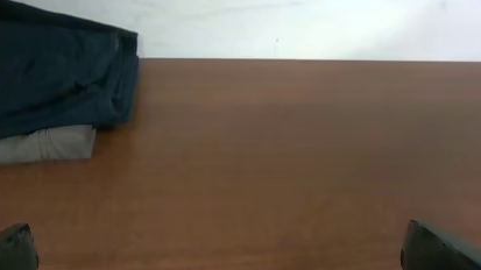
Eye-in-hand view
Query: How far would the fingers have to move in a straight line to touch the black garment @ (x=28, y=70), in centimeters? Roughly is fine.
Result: About 42 centimeters straight-line.
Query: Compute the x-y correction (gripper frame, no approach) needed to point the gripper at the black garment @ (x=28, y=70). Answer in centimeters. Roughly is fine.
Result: Move the gripper 23 centimeters to the left and 8 centimeters down.
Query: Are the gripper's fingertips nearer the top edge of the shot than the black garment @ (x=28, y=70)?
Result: No.
